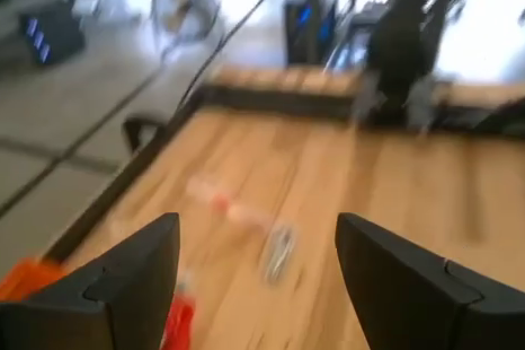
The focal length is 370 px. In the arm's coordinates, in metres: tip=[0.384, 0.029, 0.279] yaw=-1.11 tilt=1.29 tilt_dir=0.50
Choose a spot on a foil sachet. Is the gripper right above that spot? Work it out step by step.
Foil sachet: pixel (278, 250)
Spot straight below the gripper: below the image
Gap right in the image: about 0.009 m
Gap up in the image: about 0.228 m
Image right, in the arm's axes = (cos(yaw), sin(yaw)) = (cos(-1.11), sin(-1.11)) = (0.445, -0.896)
Image up, in the arm's axes = (-sin(yaw), cos(yaw)) = (0.896, 0.445)
Move = gap right * image right + gap up * image up = 0.009 * (0.445, -0.896) + 0.228 * (0.896, 0.445) = (0.208, 0.093) m
Target = tip + move = (0.384, 0.029) + (0.208, 0.093) = (0.592, 0.122) m
Length of the move = sqrt(0.208^2 + 0.093^2) = 0.228 m
Lined up (within 0.02 m)? 0.228 >= 0.02, so no
